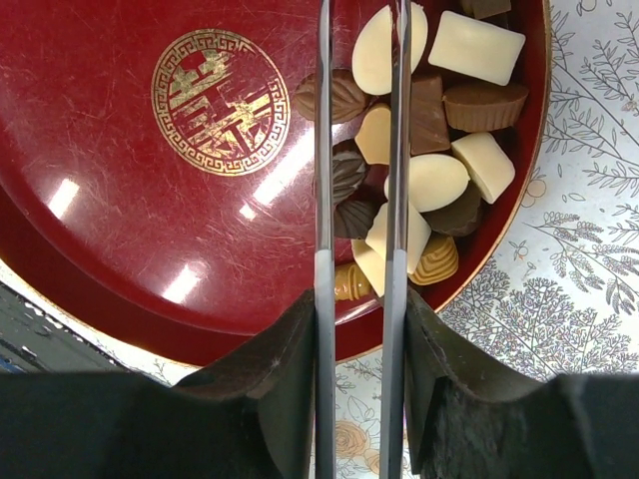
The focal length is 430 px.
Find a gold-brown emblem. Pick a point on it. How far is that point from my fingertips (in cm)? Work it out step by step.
Where the fingertips would meet: pixel (361, 297), depth ≈ 14.9 cm
Gold-brown emblem: pixel (220, 97), depth ≈ 21.2 cm
Ahead = object depth - fingertip depth = 21.2 - 14.9 = 6.3 cm
Right of the fingertips ≈ -7.0 cm
Down from the fingertips ≈ -9.1 cm
Distance = √(ahead² + right² + down²) = √(6.3² + (-7.0)² + (-9.1)²) = 13.1 cm
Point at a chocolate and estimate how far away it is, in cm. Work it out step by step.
Pixel: (484, 105)
Opposite edges: (444, 106), (522, 106)
Apparent size = 522 - 444 = 78 px
Real size ≈ 3.3 cm
Distance from the camera = focal length · real size / apparent size = 430 · 3.3 / 78 = 18.2 cm
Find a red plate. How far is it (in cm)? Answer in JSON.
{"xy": [140, 132], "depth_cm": 22.2}
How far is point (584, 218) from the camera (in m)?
0.230
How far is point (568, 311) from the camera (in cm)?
25.6
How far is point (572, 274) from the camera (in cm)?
24.5
